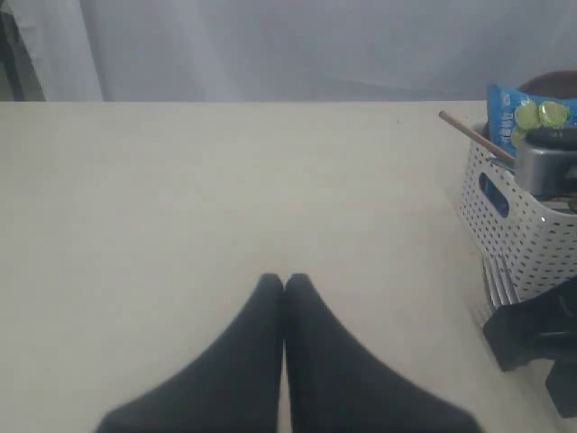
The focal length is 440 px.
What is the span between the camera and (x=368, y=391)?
0.199ft

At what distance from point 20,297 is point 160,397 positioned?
34.2cm

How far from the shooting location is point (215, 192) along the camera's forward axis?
1.545ft

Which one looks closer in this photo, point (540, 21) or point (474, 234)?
point (474, 234)

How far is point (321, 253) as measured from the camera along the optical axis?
0.398m

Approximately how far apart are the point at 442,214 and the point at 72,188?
38.3 cm

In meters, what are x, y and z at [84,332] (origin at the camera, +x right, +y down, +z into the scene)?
(-0.145, 0.097, 0.320)

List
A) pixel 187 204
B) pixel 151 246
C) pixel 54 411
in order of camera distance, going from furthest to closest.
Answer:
pixel 187 204 → pixel 151 246 → pixel 54 411

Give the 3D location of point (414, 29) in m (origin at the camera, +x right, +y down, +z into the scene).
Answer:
(0.215, -0.282, 0.754)

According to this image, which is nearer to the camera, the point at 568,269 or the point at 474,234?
the point at 568,269

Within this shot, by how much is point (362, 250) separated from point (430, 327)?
93 mm

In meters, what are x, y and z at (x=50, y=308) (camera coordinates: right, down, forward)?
(-0.177, 0.084, 0.336)

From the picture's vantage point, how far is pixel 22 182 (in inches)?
18.51

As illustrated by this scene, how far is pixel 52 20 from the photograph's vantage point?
0.711 metres

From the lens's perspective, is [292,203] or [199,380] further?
[292,203]

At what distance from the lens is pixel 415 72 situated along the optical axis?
0.802m

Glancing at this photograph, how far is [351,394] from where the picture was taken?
6.0 centimetres

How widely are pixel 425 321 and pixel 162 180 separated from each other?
30.4 centimetres

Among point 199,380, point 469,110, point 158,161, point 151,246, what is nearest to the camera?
point 199,380

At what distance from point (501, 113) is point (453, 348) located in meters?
0.200

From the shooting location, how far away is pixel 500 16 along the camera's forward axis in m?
0.756

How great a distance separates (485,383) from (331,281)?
13.0cm

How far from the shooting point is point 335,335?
3.23 inches
